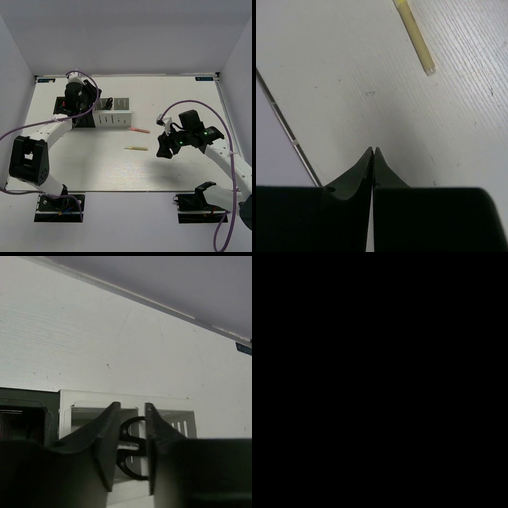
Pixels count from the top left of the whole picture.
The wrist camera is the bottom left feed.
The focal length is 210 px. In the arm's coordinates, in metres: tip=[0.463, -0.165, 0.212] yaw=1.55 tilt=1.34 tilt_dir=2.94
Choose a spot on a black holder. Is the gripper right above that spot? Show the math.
Black holder: at (12, 394)
Going straight down, the gripper lands at: (56, 437)
Offset right in the image ≈ -0.072 m
Offset up in the image ≈ 0.013 m
Image right, in the arm's axes = (cos(yaw), sin(yaw)) = (cos(1.55), sin(1.55)) = (0.021, 1.000)
Image up, in the arm's axes = (-sin(yaw), cos(yaw)) = (-1.000, 0.021)
Move = offset right · image right + offset up · image up = -0.072 · (0.021, 1.000) + 0.013 · (-1.000, 0.021) = (-0.015, -0.072) m
New position = tip + move = (0.463, -0.165) + (-0.015, -0.072) = (0.448, -0.237) m
Distance to move = √((-0.015)² + (-0.072)²) = 0.074 m
Lined up (within 0.02 m)? 0.074 ≥ 0.02, so no
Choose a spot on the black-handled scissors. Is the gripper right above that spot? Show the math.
Black-handled scissors: at (134, 439)
Going straight down, the gripper lands at: (56, 437)
Offset right in the image ≈ 0.045 m
Offset up in the image ≈ -0.012 m
Image right, in the arm's axes = (cos(yaw), sin(yaw)) = (cos(1.55), sin(1.55)) = (0.021, 1.000)
Image up, in the arm's axes = (-sin(yaw), cos(yaw)) = (-1.000, 0.021)
Move = offset right · image right + offset up · image up = 0.045 · (0.021, 1.000) + (-0.012) · (-1.000, 0.021) = (0.013, 0.045) m
New position = tip + move = (0.463, -0.165) + (0.013, 0.045) = (0.476, -0.120) m
Distance to move = √(0.013² + 0.045²) = 0.047 m
Lined up (within 0.02 m)? 0.047 ≥ 0.02, so no
